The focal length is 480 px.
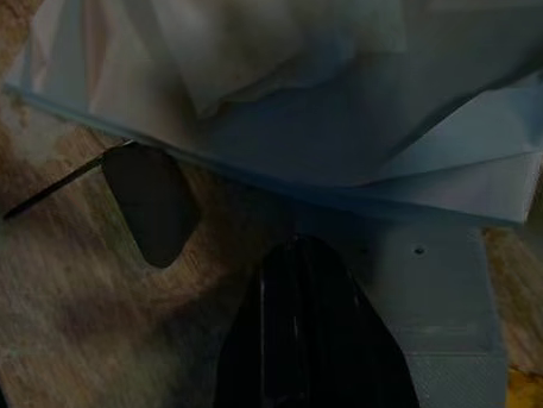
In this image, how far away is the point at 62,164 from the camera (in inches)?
5.15

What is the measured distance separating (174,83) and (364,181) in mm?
57

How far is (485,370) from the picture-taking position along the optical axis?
0.106m

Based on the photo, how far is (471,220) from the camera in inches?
3.70

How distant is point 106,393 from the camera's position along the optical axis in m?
0.121

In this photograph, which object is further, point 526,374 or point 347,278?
point 526,374

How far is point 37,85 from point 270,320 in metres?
0.099

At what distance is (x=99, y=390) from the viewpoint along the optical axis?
122mm

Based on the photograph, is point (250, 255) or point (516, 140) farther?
point (250, 255)

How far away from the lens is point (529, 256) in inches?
4.82

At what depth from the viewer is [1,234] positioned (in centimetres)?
12.9

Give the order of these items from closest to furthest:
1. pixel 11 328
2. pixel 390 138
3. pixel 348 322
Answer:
pixel 348 322 → pixel 390 138 → pixel 11 328

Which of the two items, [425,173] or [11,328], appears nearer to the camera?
[425,173]

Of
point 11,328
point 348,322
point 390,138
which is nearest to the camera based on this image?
point 348,322

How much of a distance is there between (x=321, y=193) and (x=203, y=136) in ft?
0.113

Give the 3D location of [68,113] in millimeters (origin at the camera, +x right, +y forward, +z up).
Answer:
(-56, 130, 25)

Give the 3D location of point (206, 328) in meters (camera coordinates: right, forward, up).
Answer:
(-0.017, 0.125, -0.032)

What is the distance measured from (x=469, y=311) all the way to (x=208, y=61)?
8.7cm

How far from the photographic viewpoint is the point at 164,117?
0.413 ft

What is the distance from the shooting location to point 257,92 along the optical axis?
0.399 ft

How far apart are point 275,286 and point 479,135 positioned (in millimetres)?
49

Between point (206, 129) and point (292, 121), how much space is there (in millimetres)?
23

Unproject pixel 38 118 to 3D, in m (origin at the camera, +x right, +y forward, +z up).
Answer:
(-0.065, 0.133, 0.024)
